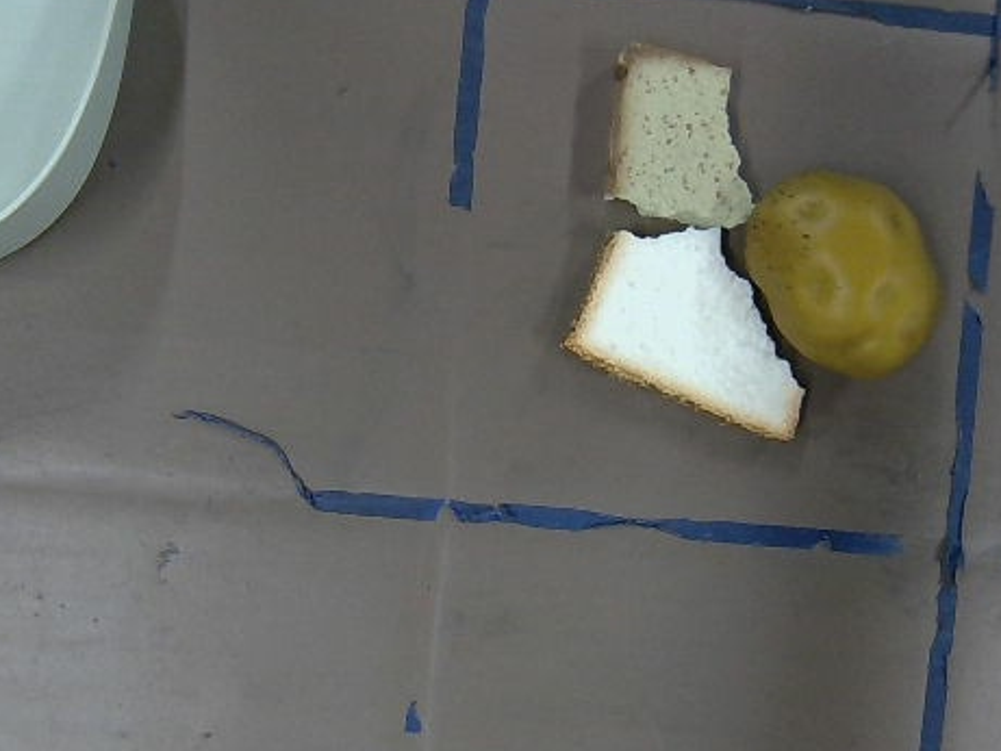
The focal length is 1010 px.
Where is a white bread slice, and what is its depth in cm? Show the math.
Location: (667, 322)
Edge pixels: (676, 395), (728, 268)
Apparent size = √((728 - 676)² + (395 - 268)²) = 137 px
True size ≈ 5.9 cm
Depth = focal length × true size / apparent size = 1010 × 5.9 / 137 = 43.5 cm
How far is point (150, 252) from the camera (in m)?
0.444
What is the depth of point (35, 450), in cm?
44.5
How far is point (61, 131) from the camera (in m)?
0.436
